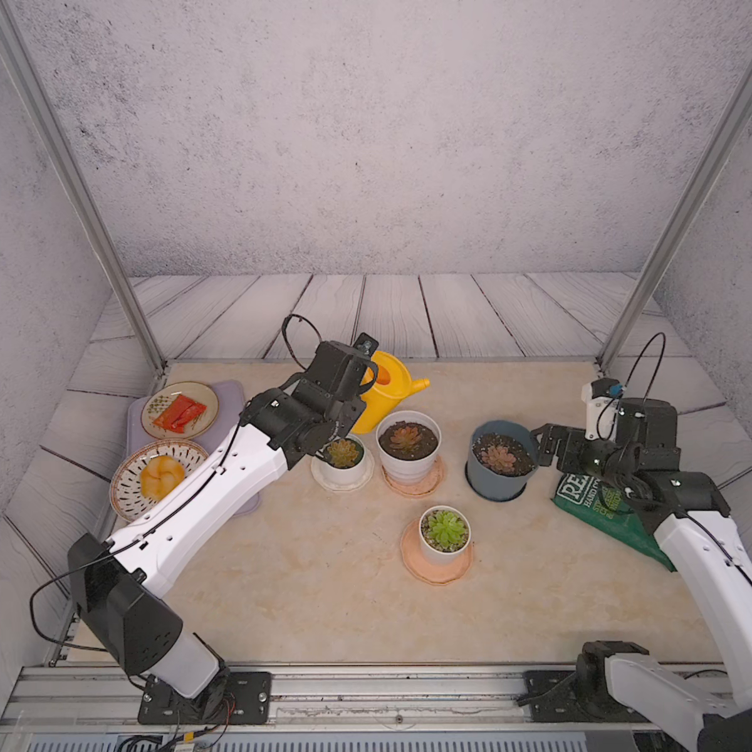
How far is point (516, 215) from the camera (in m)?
0.971
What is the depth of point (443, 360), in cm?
126.5
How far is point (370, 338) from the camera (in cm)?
67.2
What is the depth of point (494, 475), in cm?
87.5
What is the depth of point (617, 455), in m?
0.631
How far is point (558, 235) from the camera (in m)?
1.007
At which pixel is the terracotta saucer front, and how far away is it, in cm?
(423, 570), 87.8 cm
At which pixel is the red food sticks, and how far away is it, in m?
(180, 411), 1.098 m
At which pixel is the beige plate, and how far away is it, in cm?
(159, 399), 112.7 cm
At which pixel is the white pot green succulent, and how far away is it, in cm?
(444, 531), 81.5 cm
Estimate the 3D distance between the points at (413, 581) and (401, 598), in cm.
3.7
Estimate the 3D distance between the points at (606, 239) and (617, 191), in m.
0.105
